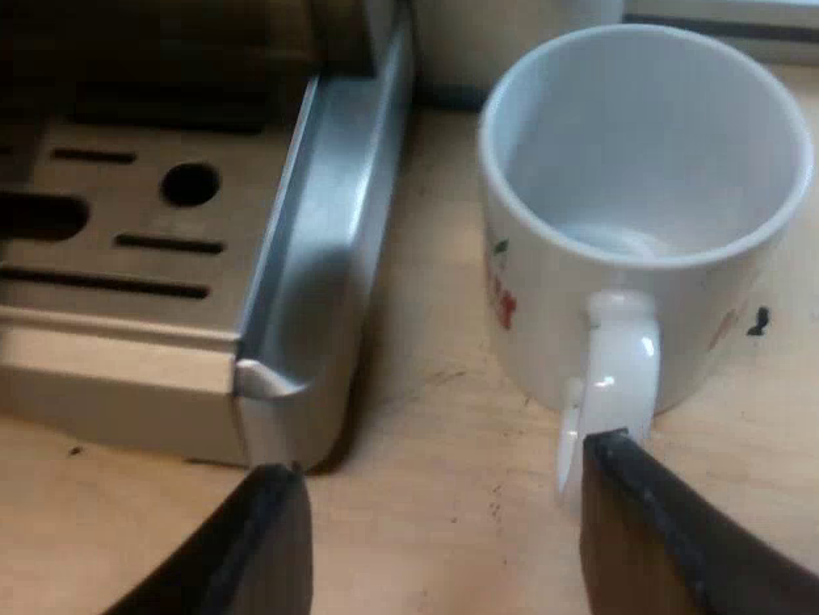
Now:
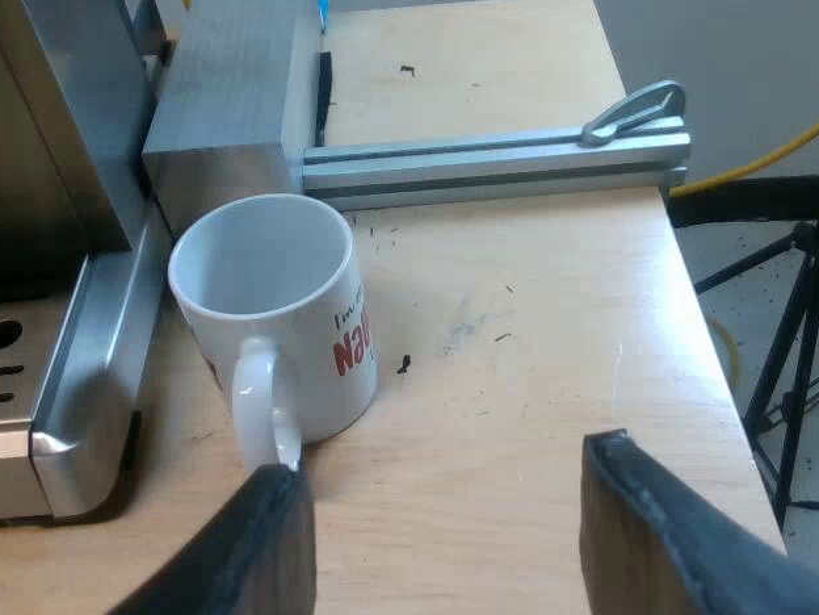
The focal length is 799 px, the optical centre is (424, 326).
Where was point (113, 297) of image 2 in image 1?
[352, 148]
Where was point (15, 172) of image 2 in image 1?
out of view
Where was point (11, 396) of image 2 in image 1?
[206, 290]
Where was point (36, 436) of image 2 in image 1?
[244, 365]
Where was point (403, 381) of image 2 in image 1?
[757, 350]
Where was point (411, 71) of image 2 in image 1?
out of view
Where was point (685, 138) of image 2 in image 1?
out of view
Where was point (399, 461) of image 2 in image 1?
[752, 484]
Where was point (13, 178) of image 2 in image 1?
out of view
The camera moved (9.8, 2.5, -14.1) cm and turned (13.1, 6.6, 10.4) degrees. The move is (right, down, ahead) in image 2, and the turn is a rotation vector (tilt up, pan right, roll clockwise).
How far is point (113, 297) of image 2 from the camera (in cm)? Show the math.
In image 1: (352, 148)
Lens distortion: small
With the camera's turn undone = (352, 148) rotated by (-13.1, -6.6, -10.4) degrees = (246, 355)
Disparity in x = 246 − 113 = 133 px
Pixels from centre = 246 − 424 = -178 px
Depth = (focal length × move right − pixels from centre × move ahead) ÷ disparity = (799 × 9.8 − (-178) × (-14.1)) ÷ 133 = (7830.2 − 2509.8) ÷ 133 = 5320.4 ÷ 133 = 40.0 cm
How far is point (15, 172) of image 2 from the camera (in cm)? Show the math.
In image 1: out of view, so can't triangulate
Estimated depth ≈ 38.7 cm
